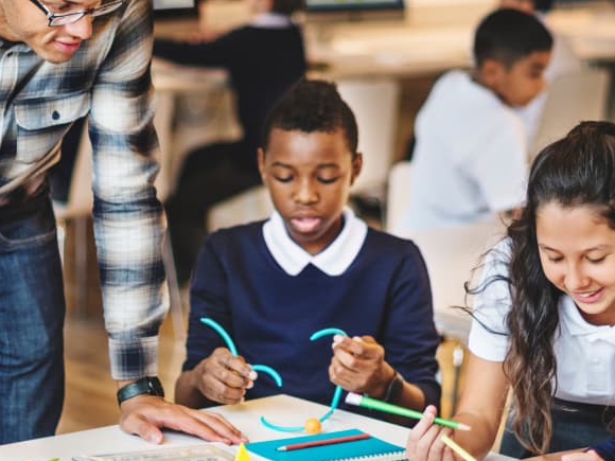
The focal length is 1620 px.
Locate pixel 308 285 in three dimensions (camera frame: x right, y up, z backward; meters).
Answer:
(0.00, -0.09, -2.74)

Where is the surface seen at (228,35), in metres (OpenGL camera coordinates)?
(-0.27, 0.67, -5.54)

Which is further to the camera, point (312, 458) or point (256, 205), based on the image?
point (256, 205)

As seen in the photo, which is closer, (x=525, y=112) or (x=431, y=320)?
(x=431, y=320)

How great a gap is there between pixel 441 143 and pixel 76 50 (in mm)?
1914

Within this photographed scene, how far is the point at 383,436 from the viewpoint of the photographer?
230 centimetres

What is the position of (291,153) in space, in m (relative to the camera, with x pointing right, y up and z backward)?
(-0.03, 0.13, -2.73)

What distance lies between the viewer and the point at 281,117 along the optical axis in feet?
9.25

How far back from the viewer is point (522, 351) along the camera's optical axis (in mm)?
2316

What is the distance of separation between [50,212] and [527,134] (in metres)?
2.59

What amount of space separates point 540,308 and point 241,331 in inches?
25.3

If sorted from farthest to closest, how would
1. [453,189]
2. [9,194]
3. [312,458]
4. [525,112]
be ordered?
[525,112], [453,189], [9,194], [312,458]

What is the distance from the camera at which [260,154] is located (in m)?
2.88

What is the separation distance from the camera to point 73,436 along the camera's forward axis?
223cm

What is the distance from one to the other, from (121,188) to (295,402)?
42 cm

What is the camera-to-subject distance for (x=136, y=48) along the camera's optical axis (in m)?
2.44

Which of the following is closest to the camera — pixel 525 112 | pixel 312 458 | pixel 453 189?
pixel 312 458

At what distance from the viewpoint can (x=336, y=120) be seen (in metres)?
2.80

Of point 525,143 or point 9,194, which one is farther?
point 525,143

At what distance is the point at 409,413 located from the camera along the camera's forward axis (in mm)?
2036

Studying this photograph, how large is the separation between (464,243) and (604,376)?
1341 mm

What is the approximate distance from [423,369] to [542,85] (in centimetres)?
207

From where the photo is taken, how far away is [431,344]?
2.75 meters
